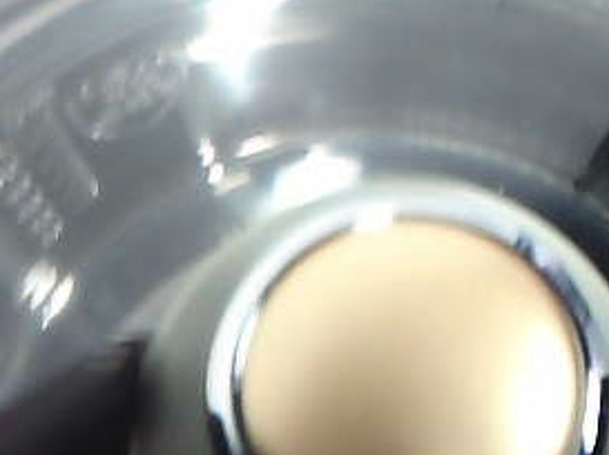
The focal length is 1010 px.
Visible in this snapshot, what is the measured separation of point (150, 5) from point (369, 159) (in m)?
0.060

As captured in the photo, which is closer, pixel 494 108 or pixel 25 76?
pixel 25 76

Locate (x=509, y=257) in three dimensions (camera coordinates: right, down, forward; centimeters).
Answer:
(2.5, 0.4, 12.5)

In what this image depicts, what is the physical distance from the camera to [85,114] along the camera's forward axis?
0.215m

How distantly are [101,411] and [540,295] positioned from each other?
52mm

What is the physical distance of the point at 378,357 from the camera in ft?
0.395

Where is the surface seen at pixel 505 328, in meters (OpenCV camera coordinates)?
(0.024, 0.012, 0.121)

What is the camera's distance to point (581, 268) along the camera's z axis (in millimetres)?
132

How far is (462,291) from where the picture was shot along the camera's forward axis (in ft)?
0.403

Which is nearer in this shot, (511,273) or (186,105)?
(511,273)

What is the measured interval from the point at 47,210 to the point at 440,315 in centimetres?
11.8

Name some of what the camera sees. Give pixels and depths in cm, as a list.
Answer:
- knob (411, 391): 11.9 cm

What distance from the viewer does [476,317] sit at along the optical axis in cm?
12.2

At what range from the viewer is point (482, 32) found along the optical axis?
0.725ft

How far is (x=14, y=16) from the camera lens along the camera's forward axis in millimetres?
204

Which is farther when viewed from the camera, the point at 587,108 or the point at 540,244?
the point at 587,108

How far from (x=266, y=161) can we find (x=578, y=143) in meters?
0.072

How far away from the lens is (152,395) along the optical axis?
0.421ft
